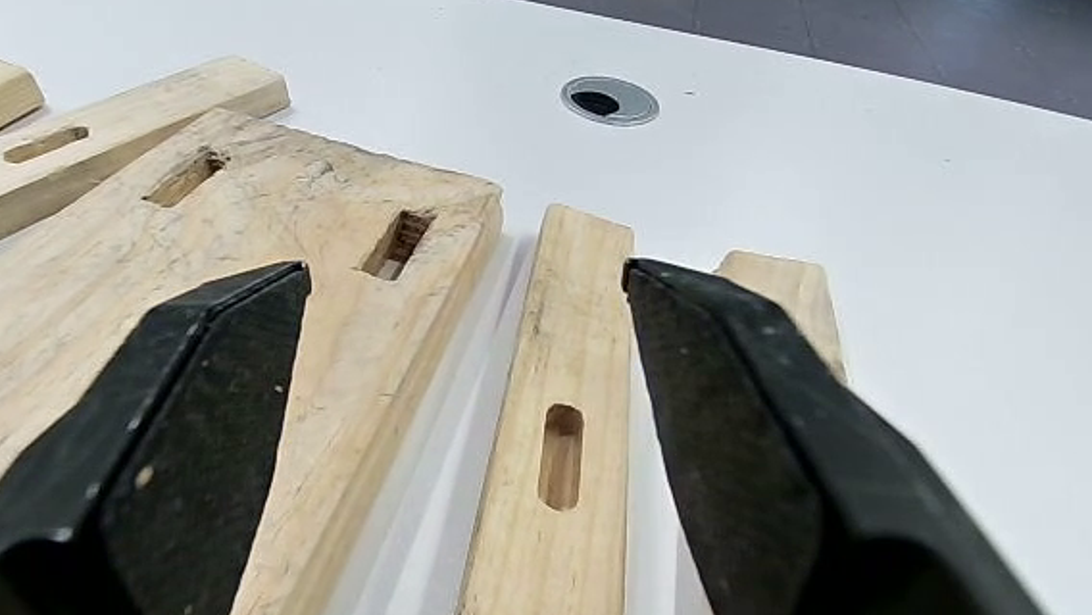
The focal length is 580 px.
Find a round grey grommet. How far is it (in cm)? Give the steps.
Pixel: (612, 100)
Edge pixels: (561, 94), (658, 108)
Size in the image = √((658 − 561)² + (108 − 94)²) = 98 px
Actual size ≈ 5.8 cm
Depth = focal length × actual size / size in the image = 580 × 5.8 / 98 = 34.3 cm
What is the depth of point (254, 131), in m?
0.247
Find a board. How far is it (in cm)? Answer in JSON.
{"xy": [546, 556], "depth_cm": 13.3}
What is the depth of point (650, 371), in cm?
9.2
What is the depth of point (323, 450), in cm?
14.3
